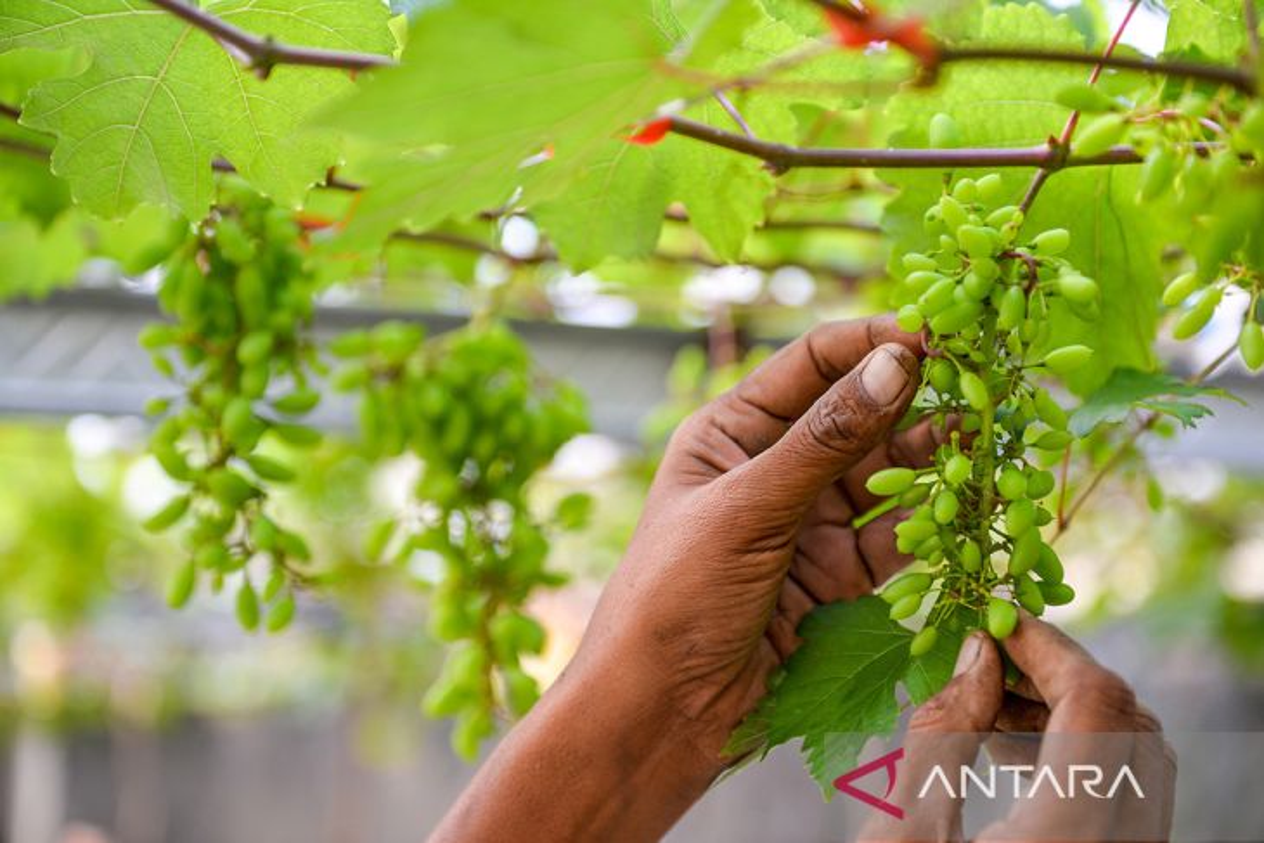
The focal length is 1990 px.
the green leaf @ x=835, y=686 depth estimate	0.640 m
